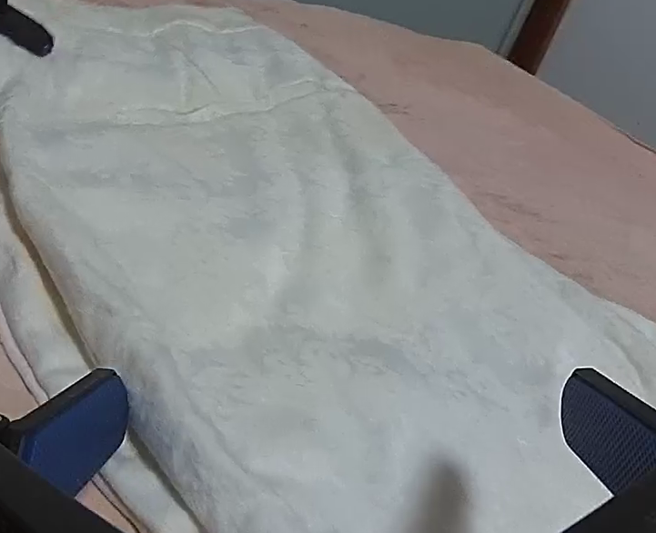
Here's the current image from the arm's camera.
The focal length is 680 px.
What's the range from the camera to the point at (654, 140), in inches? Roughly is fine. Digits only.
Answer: 59
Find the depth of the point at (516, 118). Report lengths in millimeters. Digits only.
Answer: 598
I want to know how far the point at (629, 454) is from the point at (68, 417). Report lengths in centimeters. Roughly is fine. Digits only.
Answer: 9
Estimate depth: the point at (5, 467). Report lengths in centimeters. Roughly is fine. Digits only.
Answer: 8
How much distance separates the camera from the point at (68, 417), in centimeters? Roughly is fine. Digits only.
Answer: 11
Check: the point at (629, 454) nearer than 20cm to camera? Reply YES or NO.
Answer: YES
